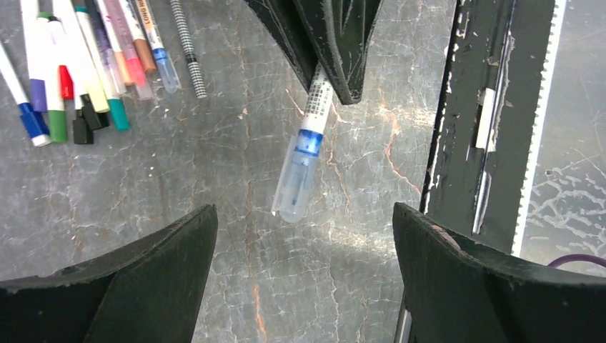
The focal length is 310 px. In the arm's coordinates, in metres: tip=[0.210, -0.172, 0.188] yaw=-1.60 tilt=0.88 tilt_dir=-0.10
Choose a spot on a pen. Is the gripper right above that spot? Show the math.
Pen: pixel (34, 125)
Spot straight below the gripper: (303, 211)
Error right in the picture ≈ -0.242 m
Error up in the picture ≈ 0.064 m
Picture right, in the arm's axes = (cos(yaw), sin(yaw)) = (cos(-1.60), sin(-1.60)) = (-0.029, -1.000)
Picture up, in the arm's axes = (-sin(yaw), cos(yaw)) = (1.000, -0.029)
Move = error right × picture right + error up × picture up = -0.242 × (-0.029, -1.000) + 0.064 × (1.000, -0.029) = (0.071, 0.240) m
Target = tip + move = (0.210, -0.172) + (0.071, 0.240) = (0.281, 0.068) m
Length of the move = √(0.071² + 0.240²) = 0.250 m
Lined up (within 0.02 m)? 0.250 ≥ 0.02, so no
